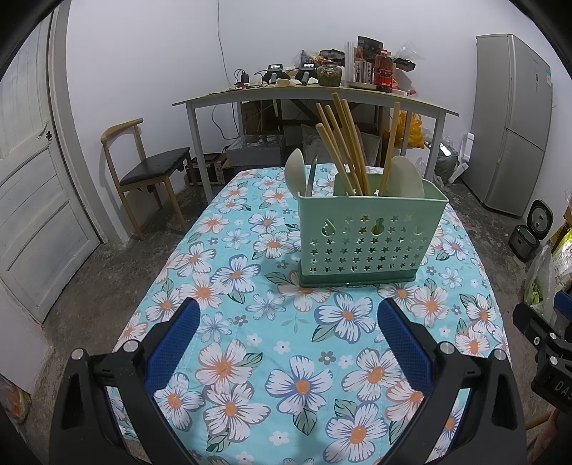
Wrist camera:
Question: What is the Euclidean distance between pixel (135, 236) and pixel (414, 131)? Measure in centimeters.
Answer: 214.4 centimeters

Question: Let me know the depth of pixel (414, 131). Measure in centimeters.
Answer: 134.7 centimeters

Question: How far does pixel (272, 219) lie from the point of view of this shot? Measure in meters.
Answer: 0.414 meters

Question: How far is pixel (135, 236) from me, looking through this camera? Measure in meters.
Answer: 1.188 meters

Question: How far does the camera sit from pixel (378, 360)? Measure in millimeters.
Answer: 209 millimeters

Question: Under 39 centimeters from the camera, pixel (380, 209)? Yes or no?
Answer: Yes

